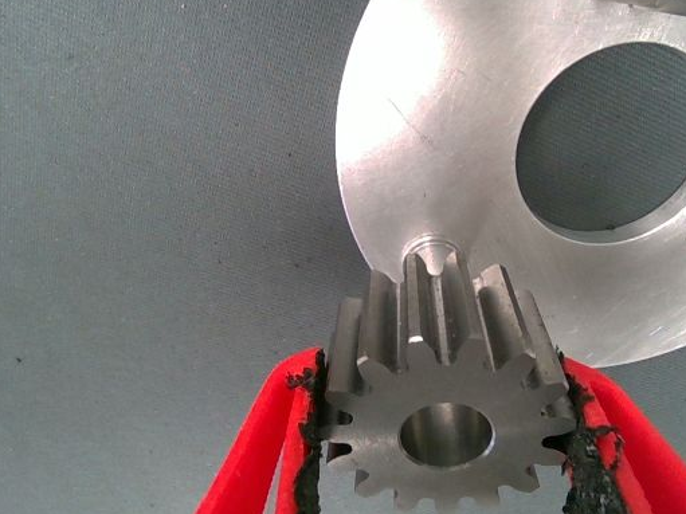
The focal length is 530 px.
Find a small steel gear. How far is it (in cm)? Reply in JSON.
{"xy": [447, 388], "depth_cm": 8.0}
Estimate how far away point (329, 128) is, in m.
0.130
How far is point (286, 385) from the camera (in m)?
0.083
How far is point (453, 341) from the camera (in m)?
0.080
